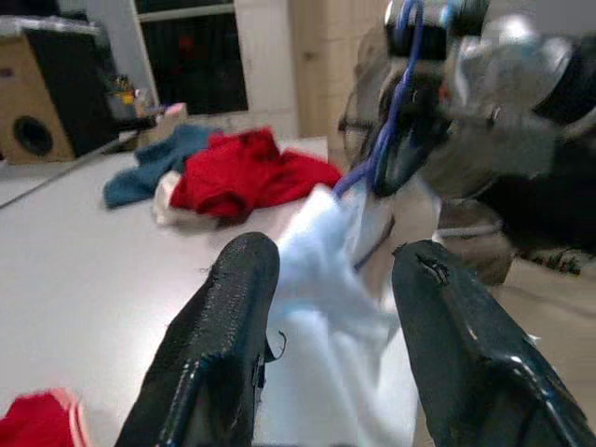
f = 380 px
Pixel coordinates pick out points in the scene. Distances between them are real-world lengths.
How far is pixel column 52, row 155 away from pixel column 536, row 89? Roughly is fine. Tell me briefly.
=> Somewhere around 1.23 m.
Figure out whether pixel column 301, row 149 or pixel column 52, row 155 is nearer the camera. Answer in a sentence.
=> Pixel column 301, row 149 is closest.
Depth check: which is nearer the camera, pixel column 437, row 145 or pixel column 235, row 284? Answer in a sentence.
=> It looks like pixel column 235, row 284 is nearer.
Depth of pixel column 416, row 47 from the viewer? Roughly is fine. Answer in a sentence.
=> The depth is 0.25 m.
